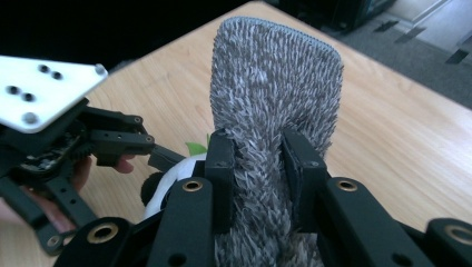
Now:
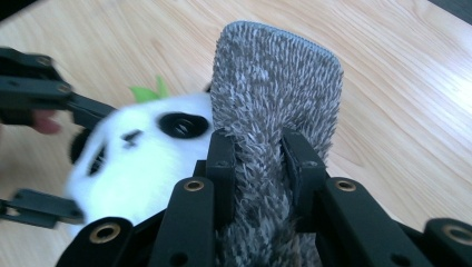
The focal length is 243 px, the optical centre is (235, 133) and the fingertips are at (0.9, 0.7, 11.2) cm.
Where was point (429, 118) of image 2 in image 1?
[423, 169]
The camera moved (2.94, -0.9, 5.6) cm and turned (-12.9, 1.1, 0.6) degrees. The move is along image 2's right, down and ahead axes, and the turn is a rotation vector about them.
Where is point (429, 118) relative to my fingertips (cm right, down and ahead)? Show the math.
In image 1: (423, 169)
Lens distortion: small, but there's too little parallax to triangulate reliably
Estimated depth ≈ 20.8 cm
Right of the camera ≈ 16.8 cm
Down from the camera ≈ -1.3 cm
Offset = (right, down, depth) - fingertips = (16.8, -1.3, 20.8) - (0.9, 0.7, 11.2) = (15.9, -2.0, 9.6) cm
Between the fingers? no
